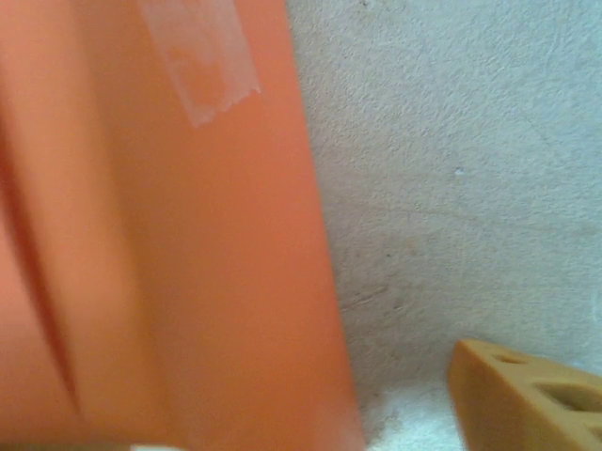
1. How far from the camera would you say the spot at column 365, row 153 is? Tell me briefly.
About 8.9cm.
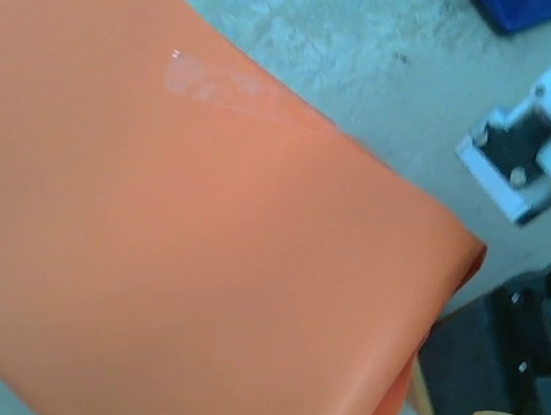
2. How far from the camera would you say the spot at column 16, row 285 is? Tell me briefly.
About 18.0cm.
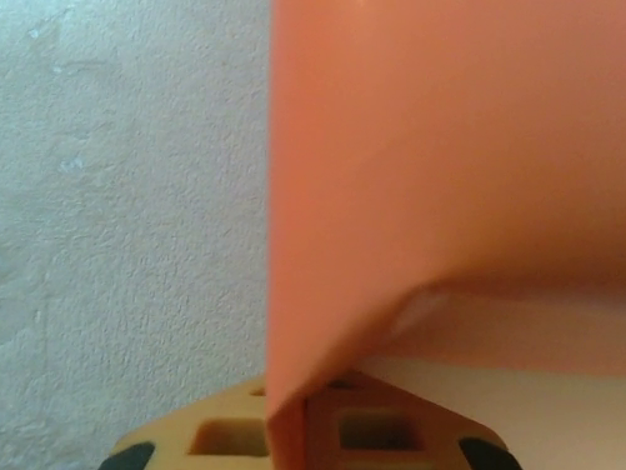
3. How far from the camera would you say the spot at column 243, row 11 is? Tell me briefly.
About 11.2cm.
